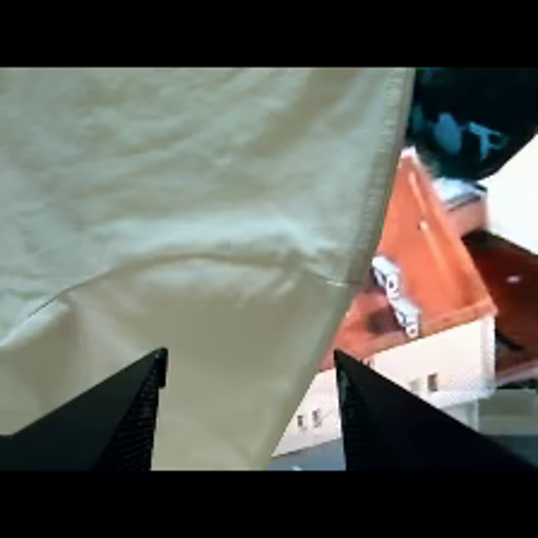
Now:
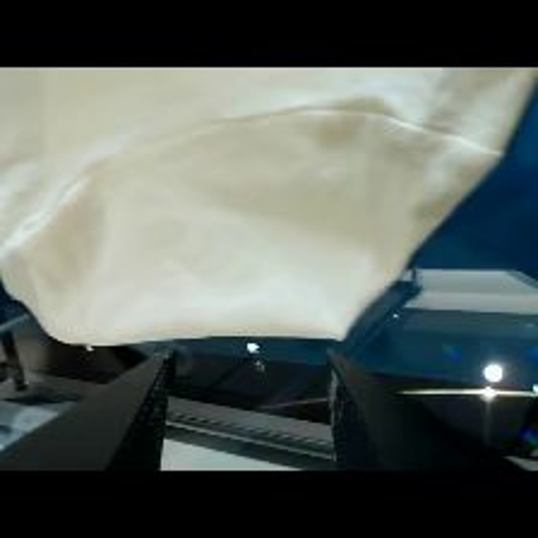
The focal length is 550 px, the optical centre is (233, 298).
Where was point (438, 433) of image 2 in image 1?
on the gripper
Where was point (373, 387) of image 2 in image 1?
on the gripper
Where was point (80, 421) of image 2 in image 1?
on the gripper
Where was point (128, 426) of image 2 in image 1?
on the gripper
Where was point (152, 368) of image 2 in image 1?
on the gripper
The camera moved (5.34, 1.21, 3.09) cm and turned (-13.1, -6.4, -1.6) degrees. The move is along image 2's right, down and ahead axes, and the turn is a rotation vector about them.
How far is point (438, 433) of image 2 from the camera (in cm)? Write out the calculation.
Same point in image 1: it moves with the camera, so can't triangulate
Depth ≈ 11.2 cm
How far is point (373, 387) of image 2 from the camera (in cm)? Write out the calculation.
Same point in image 1: it moves with the camera, so can't triangulate
Depth ≈ 13.6 cm
